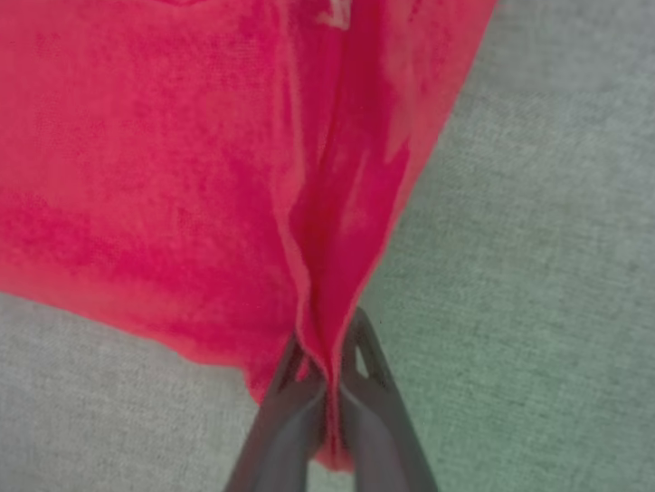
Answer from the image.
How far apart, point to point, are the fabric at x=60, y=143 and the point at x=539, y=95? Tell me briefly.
The Euclidean distance from the fabric at x=60, y=143 to the point at x=539, y=95 measures 11.3 cm.
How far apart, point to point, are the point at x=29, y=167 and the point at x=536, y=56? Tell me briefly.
The Euclidean distance from the point at x=29, y=167 to the point at x=536, y=56 measures 12.3 cm.
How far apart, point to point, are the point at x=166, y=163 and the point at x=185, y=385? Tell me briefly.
The Euclidean distance from the point at x=166, y=163 to the point at x=185, y=385 measures 6.0 cm.
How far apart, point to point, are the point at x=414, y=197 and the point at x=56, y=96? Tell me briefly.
The Euclidean distance from the point at x=414, y=197 to the point at x=56, y=96 measures 8.7 cm.
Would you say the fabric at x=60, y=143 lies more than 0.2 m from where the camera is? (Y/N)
N.
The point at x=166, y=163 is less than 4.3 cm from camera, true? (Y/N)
N.
